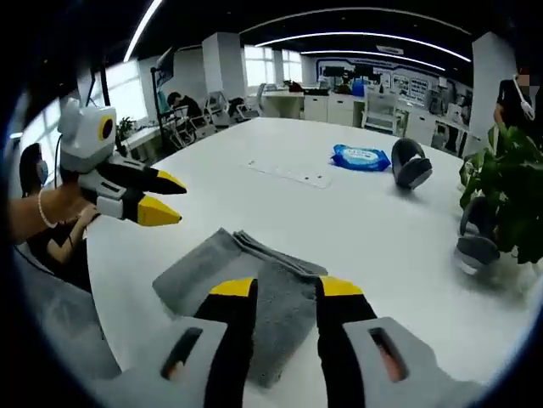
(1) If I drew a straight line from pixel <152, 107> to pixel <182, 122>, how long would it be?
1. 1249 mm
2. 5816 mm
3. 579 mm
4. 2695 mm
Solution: 4
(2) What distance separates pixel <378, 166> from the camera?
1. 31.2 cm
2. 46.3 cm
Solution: 2
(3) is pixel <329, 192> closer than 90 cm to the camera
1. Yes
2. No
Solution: 1
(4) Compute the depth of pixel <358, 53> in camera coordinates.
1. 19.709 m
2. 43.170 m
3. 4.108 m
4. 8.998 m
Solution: 3
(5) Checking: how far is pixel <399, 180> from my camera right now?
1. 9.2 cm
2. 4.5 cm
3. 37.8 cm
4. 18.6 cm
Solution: 3
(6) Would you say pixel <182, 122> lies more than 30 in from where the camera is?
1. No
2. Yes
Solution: 2
